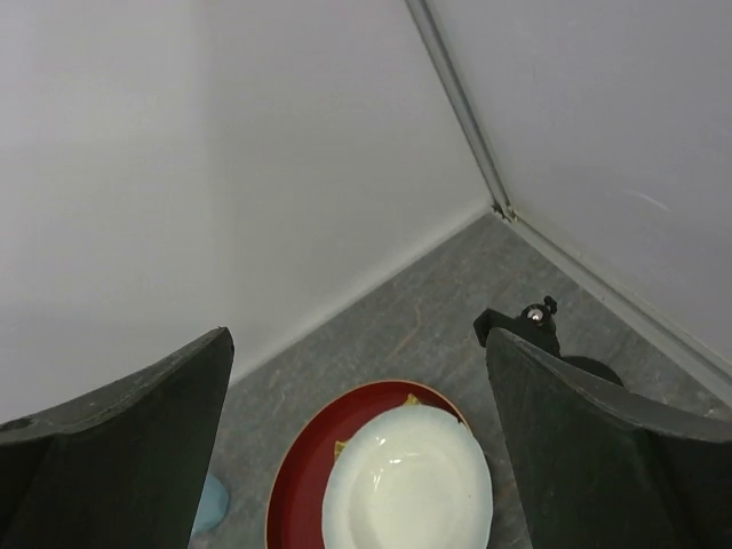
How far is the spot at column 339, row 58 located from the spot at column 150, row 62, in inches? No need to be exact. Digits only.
10

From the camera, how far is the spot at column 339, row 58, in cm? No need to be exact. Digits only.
64

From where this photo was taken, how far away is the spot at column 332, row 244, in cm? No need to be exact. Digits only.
80

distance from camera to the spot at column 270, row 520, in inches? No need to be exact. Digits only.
23

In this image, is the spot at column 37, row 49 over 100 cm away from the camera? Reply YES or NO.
NO.

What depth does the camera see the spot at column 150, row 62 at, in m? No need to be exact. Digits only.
0.58

